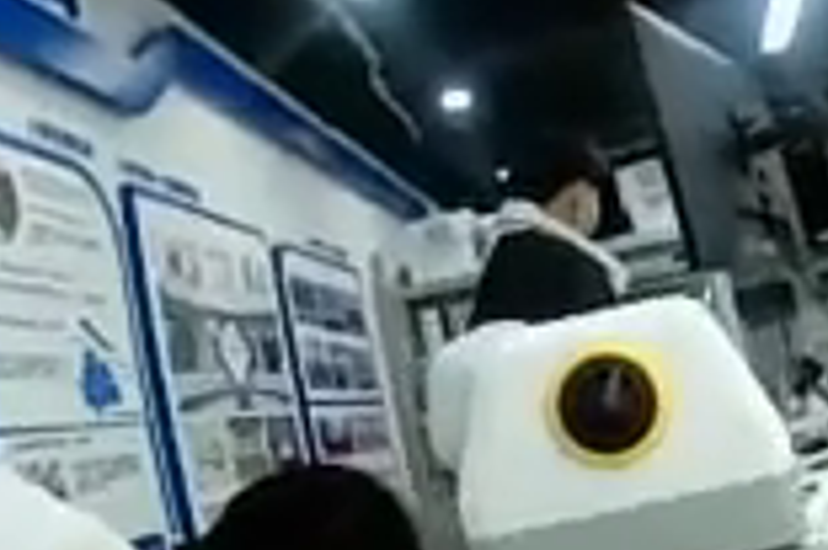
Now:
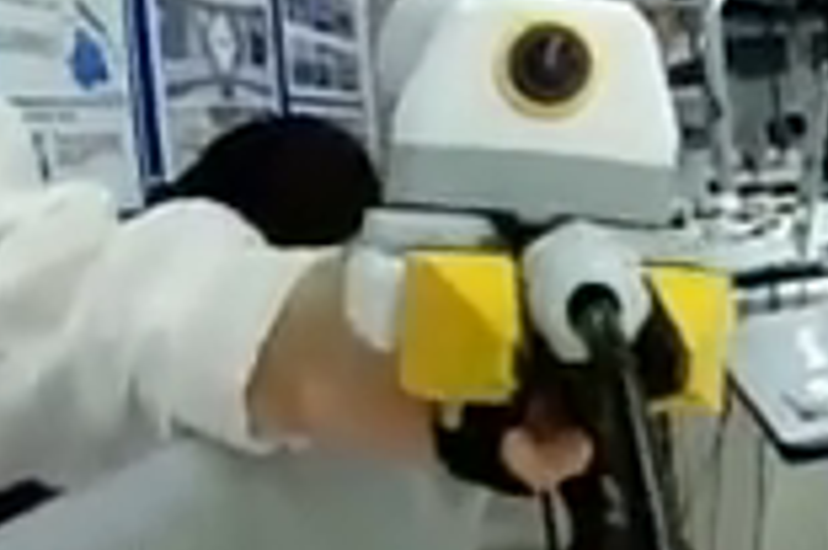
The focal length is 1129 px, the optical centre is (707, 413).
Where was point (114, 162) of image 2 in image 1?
[135, 485]
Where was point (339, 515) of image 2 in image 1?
out of view
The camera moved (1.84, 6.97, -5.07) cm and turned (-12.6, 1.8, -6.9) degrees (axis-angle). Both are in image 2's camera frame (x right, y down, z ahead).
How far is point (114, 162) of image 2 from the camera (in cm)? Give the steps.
Match in image 1: (135, 485)
Lens distortion: too large to triangulate
Depth by eye ≈ 220.3 cm
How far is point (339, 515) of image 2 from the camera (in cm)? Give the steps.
Match in image 1: out of view, so can't triangulate
Depth by eye ≈ 39.1 cm
